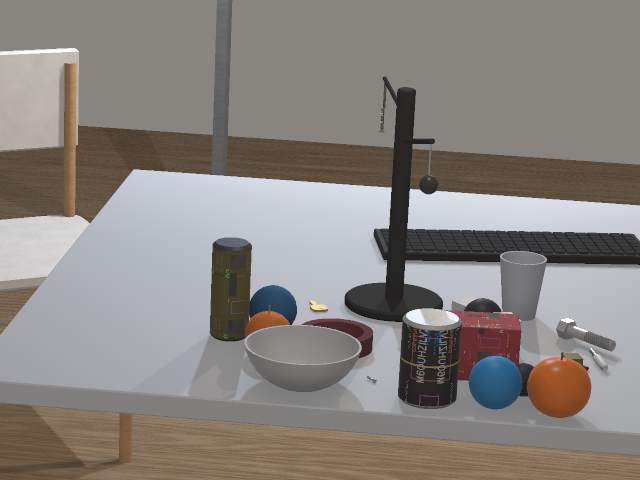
estimated depth of the bolt seen at column 576, row 332 = 8.5 ft
camera depth of the cup seen at column 521, row 282 = 8.7 ft
depth at the can seen at column 230, row 288 = 8.2 ft
farther of the spot at pixel column 291, row 393 and the spot at pixel column 223, row 143 = The spot at pixel column 223, row 143
the spot at pixel column 570, row 231 z distance from camera = 10.3 ft
distance camera to the spot at pixel column 338, row 252 = 9.7 ft
